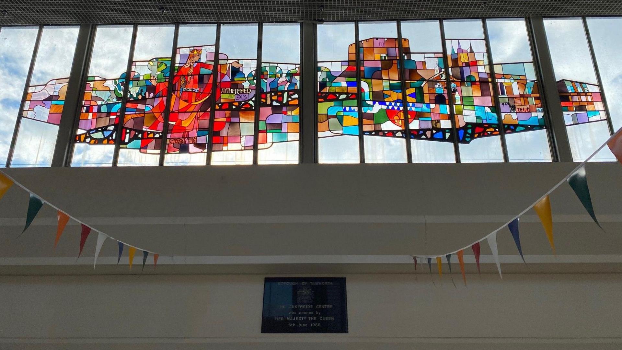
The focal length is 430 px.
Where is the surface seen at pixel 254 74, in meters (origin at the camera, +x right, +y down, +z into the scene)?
(-0.74, -1.32, 5.66)

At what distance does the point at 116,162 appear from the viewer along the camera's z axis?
5.20 meters

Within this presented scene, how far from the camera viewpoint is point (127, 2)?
5539 millimetres

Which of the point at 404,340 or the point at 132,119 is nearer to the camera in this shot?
the point at 404,340

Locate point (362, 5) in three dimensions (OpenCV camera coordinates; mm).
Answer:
(684, -2225, 5660)

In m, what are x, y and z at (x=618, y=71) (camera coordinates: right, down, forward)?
(3.91, -1.32, 5.48)

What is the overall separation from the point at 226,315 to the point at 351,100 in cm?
298

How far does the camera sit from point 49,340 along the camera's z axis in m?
4.67

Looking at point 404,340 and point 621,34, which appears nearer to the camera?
point 404,340

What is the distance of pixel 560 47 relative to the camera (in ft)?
18.5

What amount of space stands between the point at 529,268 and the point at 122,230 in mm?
4439

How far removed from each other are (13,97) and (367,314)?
521 centimetres

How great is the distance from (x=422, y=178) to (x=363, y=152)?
2.66 ft

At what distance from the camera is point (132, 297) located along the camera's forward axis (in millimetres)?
4844

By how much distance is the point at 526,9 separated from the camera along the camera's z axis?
567 centimetres

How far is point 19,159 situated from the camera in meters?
5.23

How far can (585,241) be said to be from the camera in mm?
4496

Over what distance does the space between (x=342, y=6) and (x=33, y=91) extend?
13.8 ft

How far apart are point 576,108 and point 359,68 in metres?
2.74

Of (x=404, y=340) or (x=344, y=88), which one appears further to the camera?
(x=344, y=88)

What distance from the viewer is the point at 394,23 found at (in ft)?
19.5
